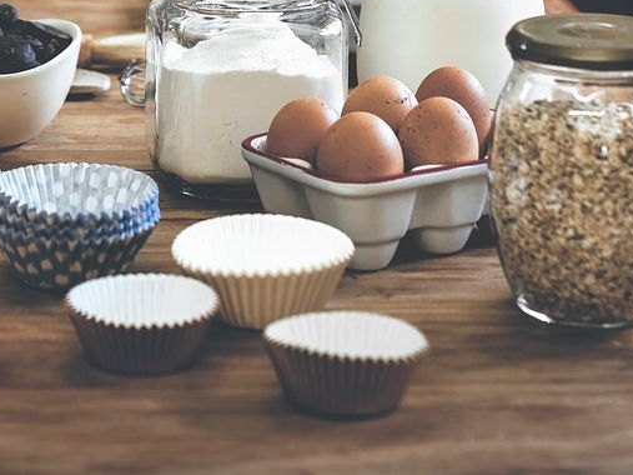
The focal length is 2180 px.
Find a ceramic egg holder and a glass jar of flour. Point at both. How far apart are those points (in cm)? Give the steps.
Ceramic egg holder: pixel (376, 204), depth ≈ 104.7 cm
Glass jar of flour: pixel (237, 34), depth ≈ 115.4 cm
Difference in the image plane ≈ 10.6 cm
Depth difference = 115.4 - 104.7 = 10.7 cm
Total distance = sqrt(difference in the image plane^2 + depth difference^2) = sqrt(10.6^2 + 10.7^2) = 15.1 cm
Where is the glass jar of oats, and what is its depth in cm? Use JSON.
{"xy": [593, 169], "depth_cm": 96.7}
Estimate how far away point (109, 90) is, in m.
1.39
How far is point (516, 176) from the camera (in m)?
0.99
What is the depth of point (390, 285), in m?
1.05
